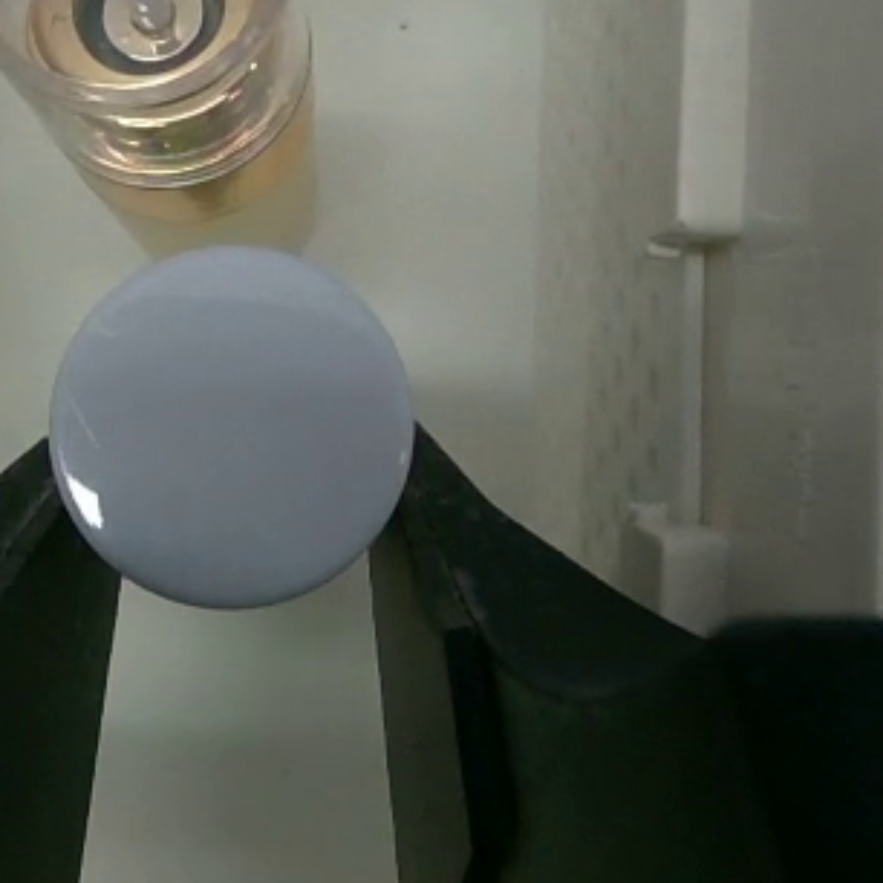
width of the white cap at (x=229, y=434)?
3.2 cm.
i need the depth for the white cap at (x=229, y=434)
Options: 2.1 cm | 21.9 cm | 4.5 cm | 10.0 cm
10.0 cm
